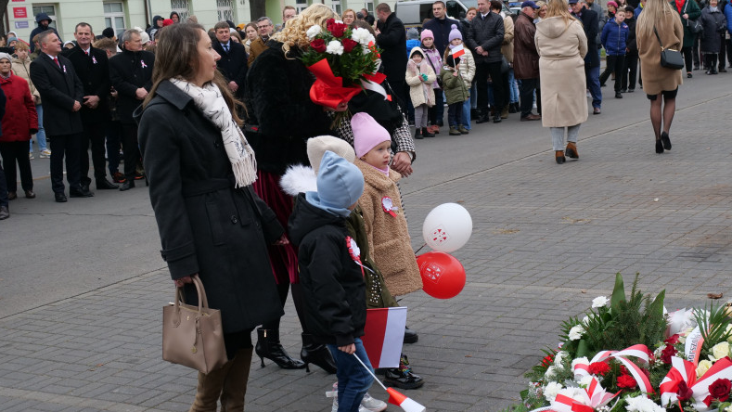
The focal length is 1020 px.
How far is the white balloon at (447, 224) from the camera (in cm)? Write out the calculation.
Edges: (448, 202), (448, 253)
Actual size ≈ 29.4 cm
Apparent size = 253 - 202 = 51 px
Depth = focal length · actual size / apparent size = 1020 · 29.4 / 51 = 588.0 cm
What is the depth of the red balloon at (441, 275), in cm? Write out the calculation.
Edges: (420, 275), (466, 275)
Actual size ≈ 26.5 cm
Apparent size = 466 - 420 = 46 px
Depth = focal length · actual size / apparent size = 1020 · 26.5 / 46 = 587.6 cm
